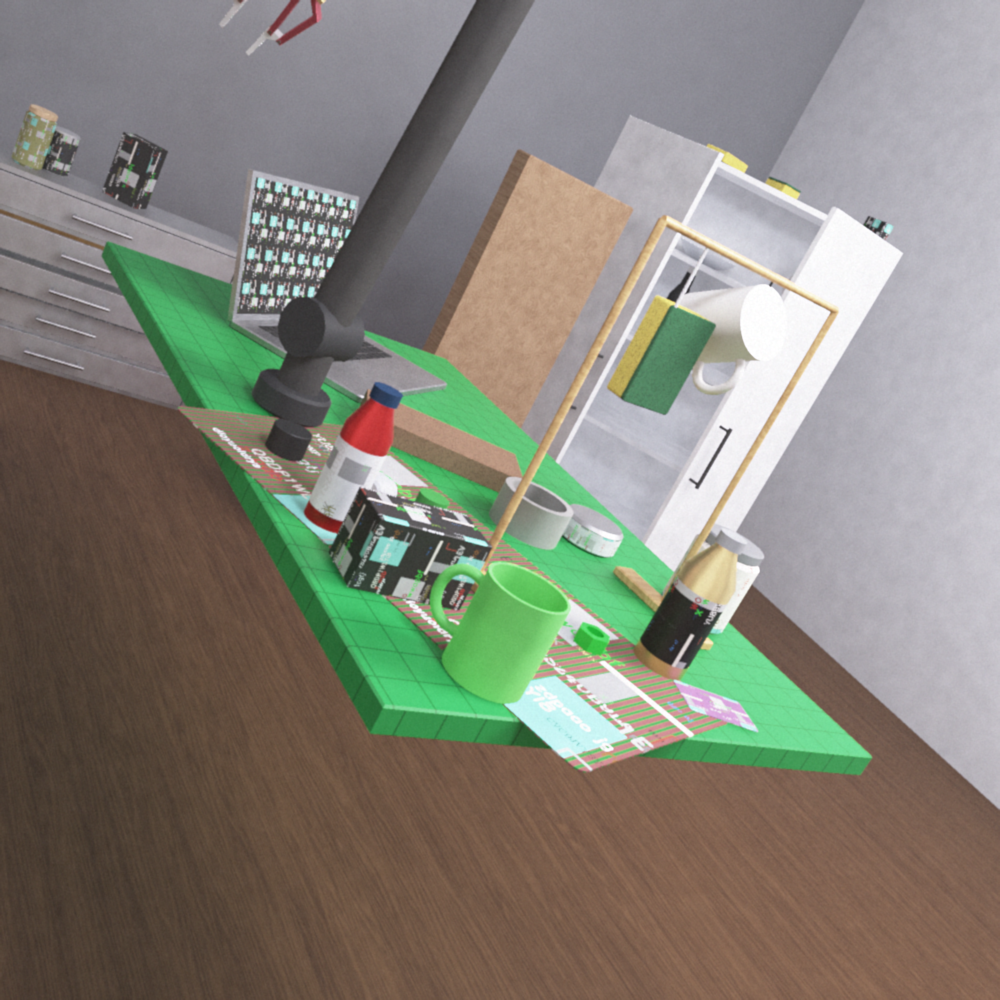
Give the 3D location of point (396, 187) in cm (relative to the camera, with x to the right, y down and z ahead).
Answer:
(-11.6, -35.1, 121.4)

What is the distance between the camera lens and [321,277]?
1772 millimetres

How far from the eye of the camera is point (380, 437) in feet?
3.393

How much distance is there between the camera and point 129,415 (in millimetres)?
2893

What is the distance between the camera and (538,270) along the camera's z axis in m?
2.561

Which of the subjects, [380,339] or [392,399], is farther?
[380,339]

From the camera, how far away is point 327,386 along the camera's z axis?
4.983 feet

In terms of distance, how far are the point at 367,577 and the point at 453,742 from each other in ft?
4.153

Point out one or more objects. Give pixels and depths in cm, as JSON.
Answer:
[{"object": "can", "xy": [592, 532], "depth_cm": 137.6}, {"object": "sponge", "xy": [660, 356], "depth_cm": 109.0}]

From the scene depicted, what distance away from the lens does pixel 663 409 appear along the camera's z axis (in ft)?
3.712

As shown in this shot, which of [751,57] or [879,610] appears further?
[751,57]

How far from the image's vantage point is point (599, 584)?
1303 mm

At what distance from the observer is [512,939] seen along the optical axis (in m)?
1.713

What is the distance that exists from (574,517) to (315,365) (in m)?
0.377

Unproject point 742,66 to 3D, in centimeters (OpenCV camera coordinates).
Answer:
(100.5, -179.7, 448.5)

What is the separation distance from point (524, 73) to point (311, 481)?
3.379 meters

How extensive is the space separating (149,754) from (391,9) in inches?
118.07

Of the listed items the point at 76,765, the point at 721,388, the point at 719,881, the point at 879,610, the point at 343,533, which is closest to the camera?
the point at 343,533
